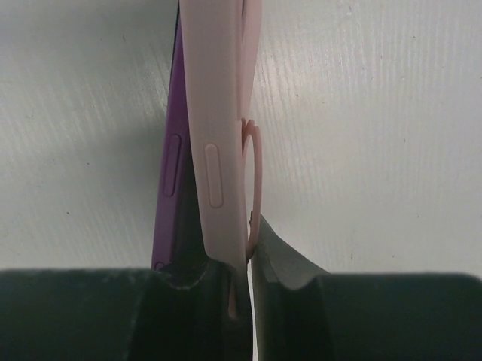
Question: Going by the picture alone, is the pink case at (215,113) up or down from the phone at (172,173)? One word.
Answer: Up.

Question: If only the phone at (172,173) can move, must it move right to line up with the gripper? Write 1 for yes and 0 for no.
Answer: 1

